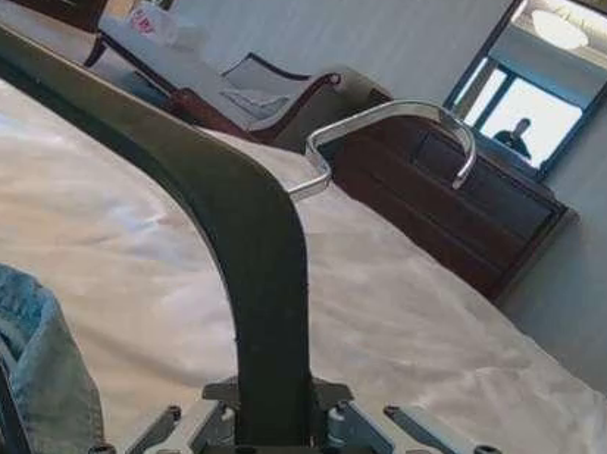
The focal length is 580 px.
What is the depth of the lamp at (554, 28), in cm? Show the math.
Physical size: about 31.7 cm
Edge pixels: (531, 17), (586, 45)
Size in the image = sqrt((586 - 531)^2 + (45 - 17)^2) = 62 px
Distance from the camera = focal length * physical size / size in the image = 580 * 31.7 / 62 = 296.5 cm
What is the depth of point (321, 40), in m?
3.802
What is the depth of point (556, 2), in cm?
298.7
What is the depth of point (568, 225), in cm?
302.8
